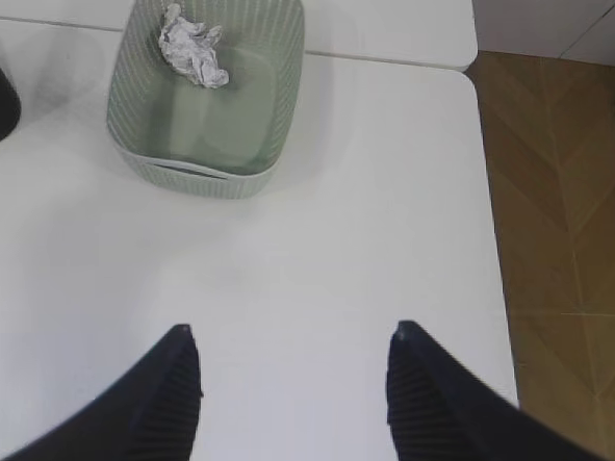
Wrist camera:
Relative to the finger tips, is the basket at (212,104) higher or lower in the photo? higher
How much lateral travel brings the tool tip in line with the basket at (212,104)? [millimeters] left: 74 millimetres
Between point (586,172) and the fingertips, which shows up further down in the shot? the fingertips
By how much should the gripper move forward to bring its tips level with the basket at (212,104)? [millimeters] approximately 443 millimetres
